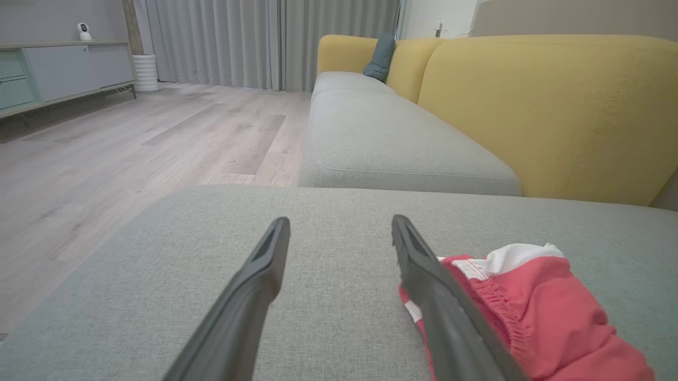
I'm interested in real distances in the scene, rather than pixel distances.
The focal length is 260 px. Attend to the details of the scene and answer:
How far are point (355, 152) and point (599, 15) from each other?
3.165 ft

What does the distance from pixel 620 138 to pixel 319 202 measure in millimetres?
654

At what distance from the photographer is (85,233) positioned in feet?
2.657

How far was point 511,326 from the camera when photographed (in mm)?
162

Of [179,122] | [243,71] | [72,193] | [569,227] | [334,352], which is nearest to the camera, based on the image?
[334,352]

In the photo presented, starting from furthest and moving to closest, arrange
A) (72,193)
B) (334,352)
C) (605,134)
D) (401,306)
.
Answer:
(72,193), (605,134), (401,306), (334,352)

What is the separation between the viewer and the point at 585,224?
0.376 m

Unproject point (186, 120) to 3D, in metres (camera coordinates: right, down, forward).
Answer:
(-1.162, -0.616, 1.936)

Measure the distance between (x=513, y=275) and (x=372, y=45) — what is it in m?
2.712

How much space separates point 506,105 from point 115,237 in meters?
0.980

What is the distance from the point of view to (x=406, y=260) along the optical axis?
0.277 ft

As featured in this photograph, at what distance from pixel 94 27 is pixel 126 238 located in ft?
10.557

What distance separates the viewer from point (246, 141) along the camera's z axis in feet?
5.456

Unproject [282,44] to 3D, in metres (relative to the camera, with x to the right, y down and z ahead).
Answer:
(-0.730, -2.012, 3.261)

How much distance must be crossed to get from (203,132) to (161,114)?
652mm

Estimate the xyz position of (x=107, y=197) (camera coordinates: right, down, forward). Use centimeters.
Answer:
(-91.9, -1.6, 99.2)

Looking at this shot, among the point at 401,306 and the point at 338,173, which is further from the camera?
the point at 338,173

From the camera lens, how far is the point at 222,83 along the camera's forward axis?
11.296ft

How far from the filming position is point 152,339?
0.640 ft

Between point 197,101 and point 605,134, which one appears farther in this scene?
point 197,101

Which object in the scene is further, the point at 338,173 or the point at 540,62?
the point at 540,62

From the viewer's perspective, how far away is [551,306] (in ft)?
0.621

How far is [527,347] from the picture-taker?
159mm
